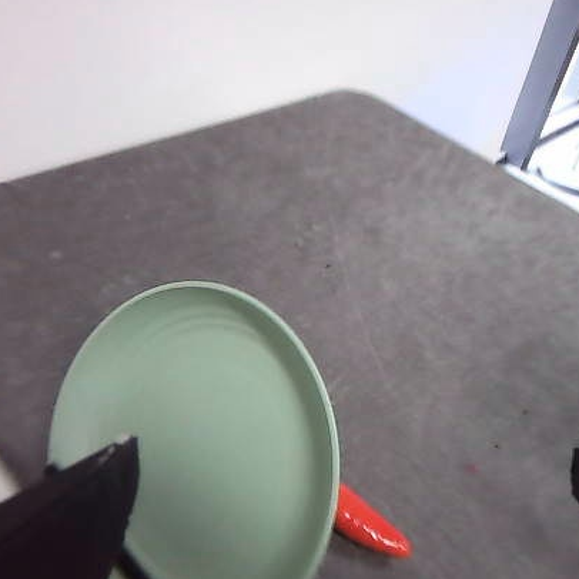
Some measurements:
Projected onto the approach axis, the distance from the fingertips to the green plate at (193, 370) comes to twenty-four centimetres.
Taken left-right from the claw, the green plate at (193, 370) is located ten centimetres left.
